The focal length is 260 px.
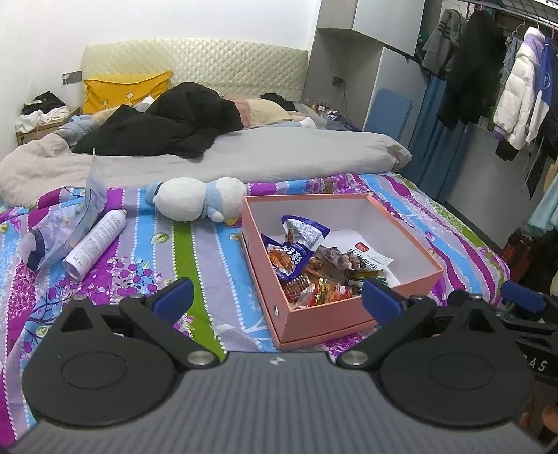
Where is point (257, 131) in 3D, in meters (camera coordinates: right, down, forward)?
(-0.094, -0.384, 1.095)

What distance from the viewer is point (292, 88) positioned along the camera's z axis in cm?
201.8

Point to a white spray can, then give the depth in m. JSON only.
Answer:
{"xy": [96, 244], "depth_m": 0.457}

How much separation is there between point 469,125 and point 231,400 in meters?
2.67

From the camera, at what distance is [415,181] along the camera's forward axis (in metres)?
2.45

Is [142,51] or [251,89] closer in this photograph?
[142,51]

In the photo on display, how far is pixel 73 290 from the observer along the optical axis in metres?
0.39

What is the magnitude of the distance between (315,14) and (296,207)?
2.08 metres

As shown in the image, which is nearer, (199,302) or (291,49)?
(199,302)

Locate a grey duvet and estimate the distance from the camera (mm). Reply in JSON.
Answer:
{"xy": [265, 157], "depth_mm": 886}

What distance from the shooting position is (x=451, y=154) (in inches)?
79.75

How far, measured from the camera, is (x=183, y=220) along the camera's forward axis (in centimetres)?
59.8

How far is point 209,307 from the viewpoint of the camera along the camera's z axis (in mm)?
441

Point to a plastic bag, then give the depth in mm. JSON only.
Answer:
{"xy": [59, 231], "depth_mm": 444}

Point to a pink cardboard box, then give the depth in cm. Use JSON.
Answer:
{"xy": [324, 327], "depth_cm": 38.0}

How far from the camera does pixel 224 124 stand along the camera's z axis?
1010 mm

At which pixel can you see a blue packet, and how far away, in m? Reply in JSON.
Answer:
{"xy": [295, 257], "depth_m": 0.516}

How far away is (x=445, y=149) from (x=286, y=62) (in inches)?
65.57

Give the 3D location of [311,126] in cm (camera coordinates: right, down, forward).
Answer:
(17.6, -48.9, 132.3)

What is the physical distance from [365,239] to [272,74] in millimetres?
1728

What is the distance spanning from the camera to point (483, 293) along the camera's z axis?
0.57 metres

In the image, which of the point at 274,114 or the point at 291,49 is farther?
the point at 291,49
